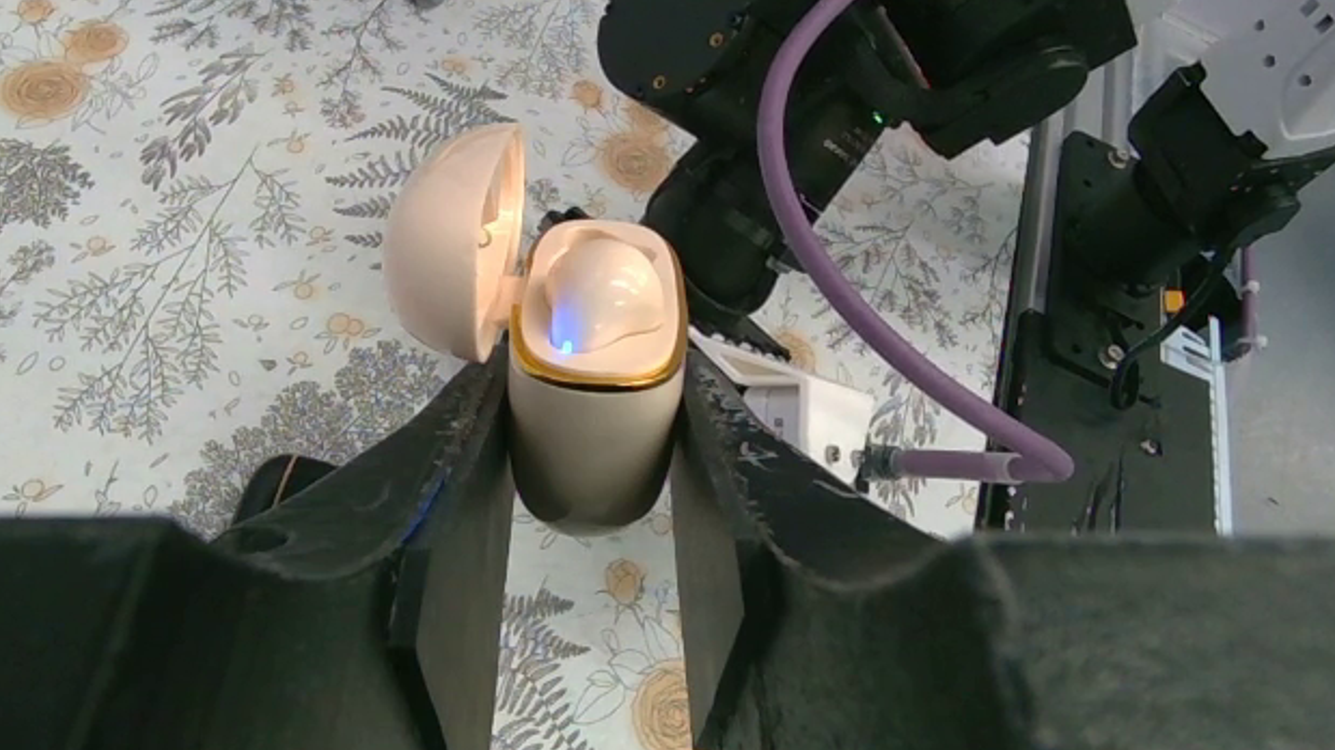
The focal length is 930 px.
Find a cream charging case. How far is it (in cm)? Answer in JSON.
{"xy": [596, 395], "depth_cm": 10.9}
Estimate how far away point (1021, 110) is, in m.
0.312
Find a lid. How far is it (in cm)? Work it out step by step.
Pixel: (456, 216)
Edges: (386, 236), (517, 243)
Apparent size = √((517 - 386)² + (243 - 236)²) = 131 px
Actual size ≈ 1.7 cm
Distance from the camera = focal length × actual size / apparent size = 930 × 1.7 / 131 = 12.1 cm
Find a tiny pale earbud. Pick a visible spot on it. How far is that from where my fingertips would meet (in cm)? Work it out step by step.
Where the fingertips would meet: pixel (590, 370), depth ≈ 14.9 cm
Tiny pale earbud: pixel (602, 285), depth ≈ 11.4 cm
Ahead = object depth - fingertip depth = 11.4 - 14.9 = -3.5 cm
Right of the fingertips ≈ 0.2 cm
Down from the fingertips ≈ -1.5 cm
Distance = √(ahead² + right² + down²) = √((-3.5)² + 0.2² + (-1.5)²) = 3.8 cm
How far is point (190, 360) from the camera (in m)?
0.411
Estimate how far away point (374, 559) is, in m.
0.067
